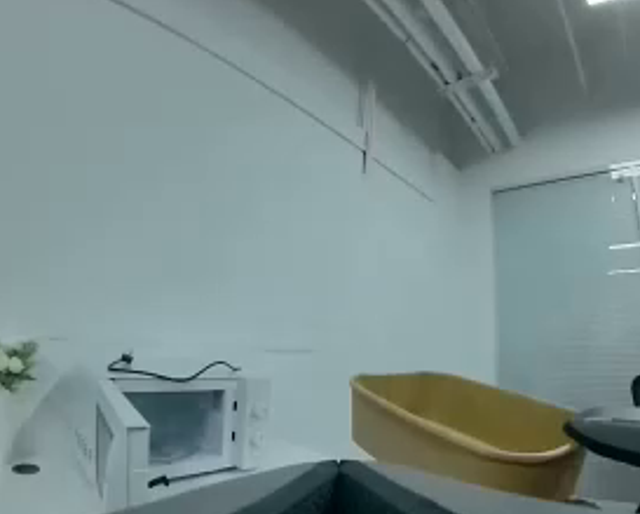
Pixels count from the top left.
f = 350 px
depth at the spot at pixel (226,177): 1.46 m.
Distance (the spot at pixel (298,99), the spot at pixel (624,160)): 2.70 m.
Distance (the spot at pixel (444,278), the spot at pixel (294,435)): 1.82 m.
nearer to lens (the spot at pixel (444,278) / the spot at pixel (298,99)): The spot at pixel (298,99).
